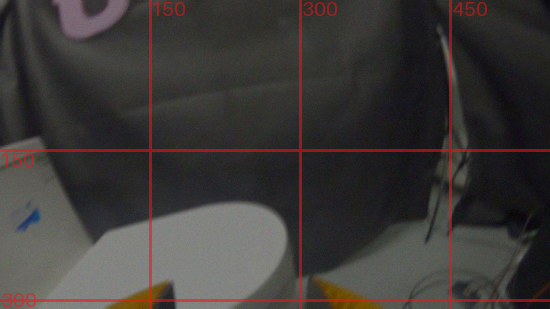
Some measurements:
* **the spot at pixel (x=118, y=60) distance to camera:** 0.63 m
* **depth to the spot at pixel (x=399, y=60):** 0.66 m
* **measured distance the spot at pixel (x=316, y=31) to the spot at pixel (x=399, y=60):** 0.26 m
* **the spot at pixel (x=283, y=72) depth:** 0.67 m
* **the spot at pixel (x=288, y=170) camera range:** 0.73 m
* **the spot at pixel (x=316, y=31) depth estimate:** 0.65 m
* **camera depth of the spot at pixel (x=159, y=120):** 0.68 m
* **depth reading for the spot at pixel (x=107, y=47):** 0.61 m
